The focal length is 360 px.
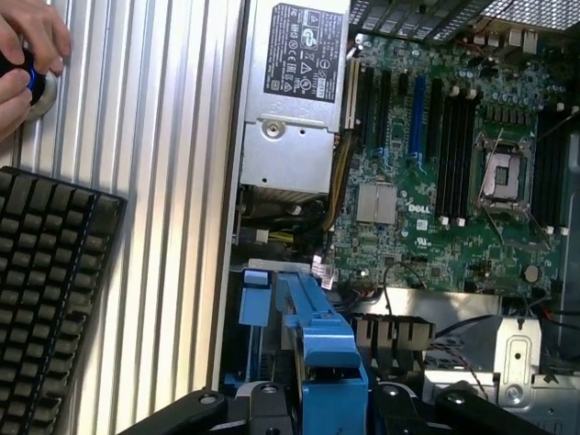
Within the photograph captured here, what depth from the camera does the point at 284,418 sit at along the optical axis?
86 mm

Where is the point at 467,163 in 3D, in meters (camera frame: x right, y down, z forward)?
(0.206, -0.062, 0.418)

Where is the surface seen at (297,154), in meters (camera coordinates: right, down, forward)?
(0.005, -0.043, 0.249)

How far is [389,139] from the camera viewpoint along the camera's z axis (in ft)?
1.340

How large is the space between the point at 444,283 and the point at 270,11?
335 mm

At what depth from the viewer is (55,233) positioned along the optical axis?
352 millimetres

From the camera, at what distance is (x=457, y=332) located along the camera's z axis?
0.392 metres

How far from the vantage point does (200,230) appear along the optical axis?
406mm

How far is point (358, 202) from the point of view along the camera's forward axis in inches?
15.59

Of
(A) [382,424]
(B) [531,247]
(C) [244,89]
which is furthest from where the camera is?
(B) [531,247]

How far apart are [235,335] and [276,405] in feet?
0.642

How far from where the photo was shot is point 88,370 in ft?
1.277

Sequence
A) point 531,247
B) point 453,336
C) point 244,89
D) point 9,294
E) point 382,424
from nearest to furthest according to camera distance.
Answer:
point 382,424, point 244,89, point 9,294, point 453,336, point 531,247

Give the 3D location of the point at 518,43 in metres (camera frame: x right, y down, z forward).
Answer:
(0.257, -0.195, 0.403)

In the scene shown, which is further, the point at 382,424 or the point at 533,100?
the point at 533,100

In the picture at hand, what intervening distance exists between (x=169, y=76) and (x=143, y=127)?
63 millimetres

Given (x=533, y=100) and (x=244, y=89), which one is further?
(x=533, y=100)

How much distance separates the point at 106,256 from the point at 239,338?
0.602ft

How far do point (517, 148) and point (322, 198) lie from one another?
252 millimetres

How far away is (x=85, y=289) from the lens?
0.357m

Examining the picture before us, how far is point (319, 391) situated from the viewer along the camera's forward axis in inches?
3.79

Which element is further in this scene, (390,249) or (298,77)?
(390,249)

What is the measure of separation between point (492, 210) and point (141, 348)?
1.417 feet
